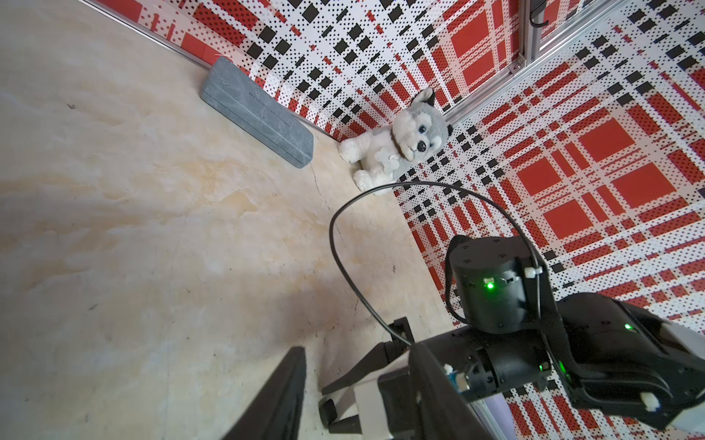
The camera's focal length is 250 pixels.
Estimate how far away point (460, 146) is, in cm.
73.3
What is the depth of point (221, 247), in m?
0.242
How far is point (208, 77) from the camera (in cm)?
29.8
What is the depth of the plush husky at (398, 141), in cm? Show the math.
Real span ≈ 19.3 cm
Opposite edges: (362, 165), (441, 114)
Apparent span = sqrt((441 - 362)^2 + (165 - 114)^2) = 94 px
Depth = focal length * real span / apparent span = 250 * 19.3 / 94 = 51.3 cm
